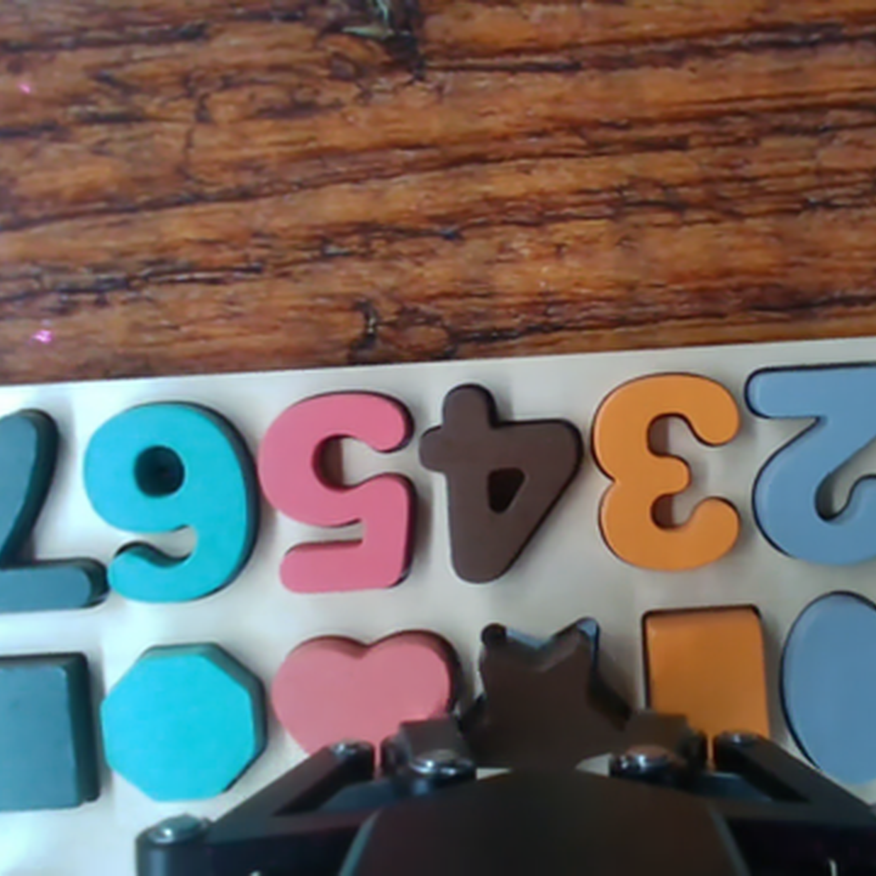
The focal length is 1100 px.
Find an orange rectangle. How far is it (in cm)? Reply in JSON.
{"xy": [706, 670], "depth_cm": 24.8}
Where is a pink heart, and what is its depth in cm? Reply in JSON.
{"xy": [366, 694], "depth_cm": 24.9}
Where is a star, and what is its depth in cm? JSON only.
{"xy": [546, 677], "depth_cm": 21.9}
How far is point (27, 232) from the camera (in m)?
0.261
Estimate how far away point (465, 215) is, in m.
0.263
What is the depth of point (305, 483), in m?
0.247
